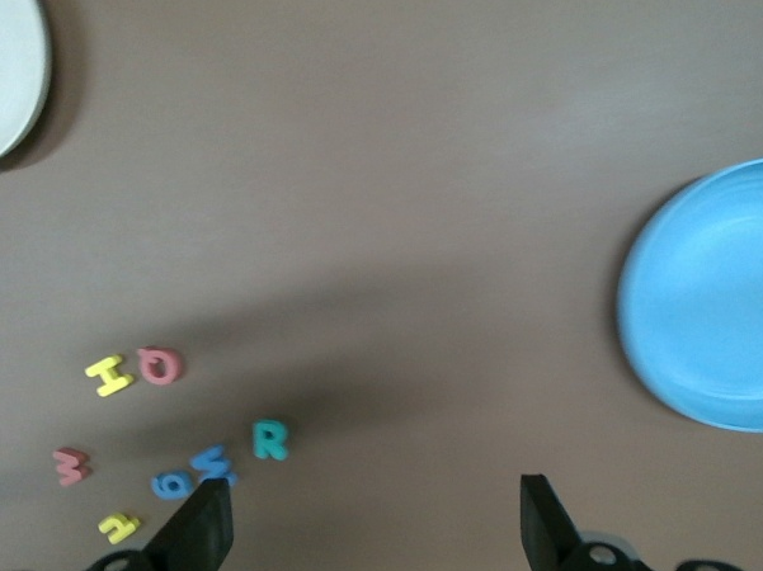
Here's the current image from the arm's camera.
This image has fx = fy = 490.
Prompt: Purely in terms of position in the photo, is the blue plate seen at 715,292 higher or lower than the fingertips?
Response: higher

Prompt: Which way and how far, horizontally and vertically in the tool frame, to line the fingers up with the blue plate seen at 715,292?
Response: right: 9.4 in, up: 1.8 in

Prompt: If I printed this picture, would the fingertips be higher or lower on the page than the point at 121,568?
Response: higher

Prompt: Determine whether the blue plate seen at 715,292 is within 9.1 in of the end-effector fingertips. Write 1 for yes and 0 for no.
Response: 0

